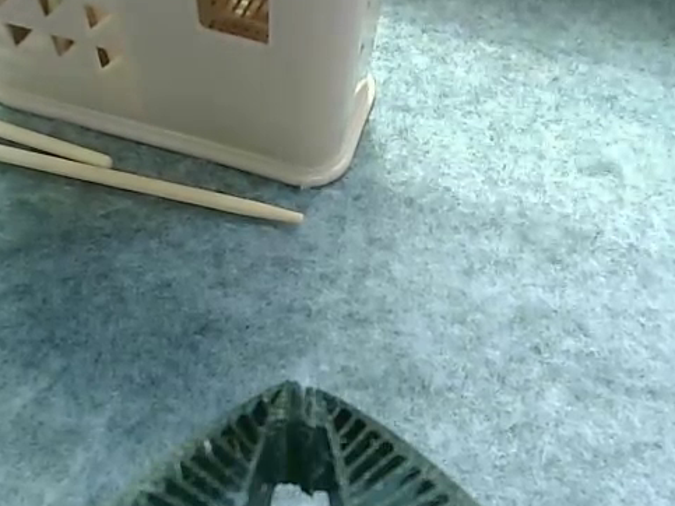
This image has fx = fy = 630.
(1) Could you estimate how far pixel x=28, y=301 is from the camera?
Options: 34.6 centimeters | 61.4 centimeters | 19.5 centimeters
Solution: 19.5 centimeters
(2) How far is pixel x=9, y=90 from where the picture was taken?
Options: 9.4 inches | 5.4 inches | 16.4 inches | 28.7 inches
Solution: 9.4 inches
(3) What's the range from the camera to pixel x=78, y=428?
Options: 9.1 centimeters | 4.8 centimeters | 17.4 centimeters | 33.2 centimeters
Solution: 17.4 centimeters
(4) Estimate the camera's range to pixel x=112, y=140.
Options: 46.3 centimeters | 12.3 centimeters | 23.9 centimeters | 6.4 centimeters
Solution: 23.9 centimeters
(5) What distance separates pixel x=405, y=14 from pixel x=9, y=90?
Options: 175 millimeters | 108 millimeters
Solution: 175 millimeters
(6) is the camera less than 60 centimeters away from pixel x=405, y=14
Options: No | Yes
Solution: Yes
